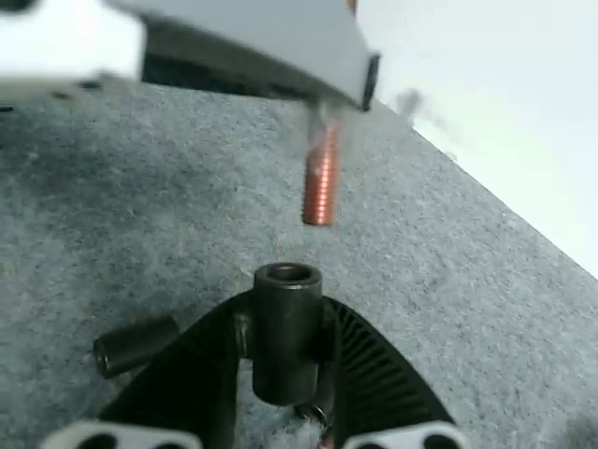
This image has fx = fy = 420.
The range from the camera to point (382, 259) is 315 mm.
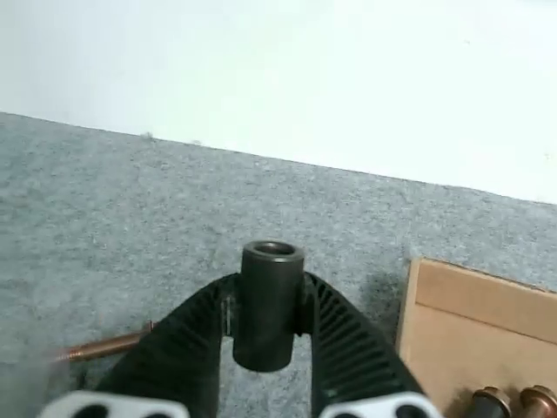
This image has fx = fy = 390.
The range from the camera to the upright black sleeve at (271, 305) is 117 mm.
